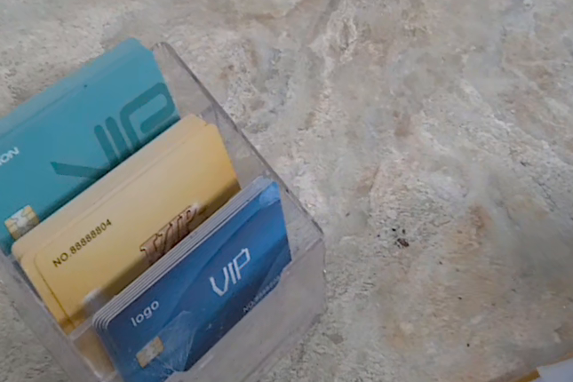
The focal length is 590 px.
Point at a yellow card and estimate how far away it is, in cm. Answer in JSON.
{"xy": [95, 244], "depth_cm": 21.8}
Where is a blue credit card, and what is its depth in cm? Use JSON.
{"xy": [66, 137], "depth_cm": 22.3}
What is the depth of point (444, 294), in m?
0.286
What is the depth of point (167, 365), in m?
0.237
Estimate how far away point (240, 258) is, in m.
0.241
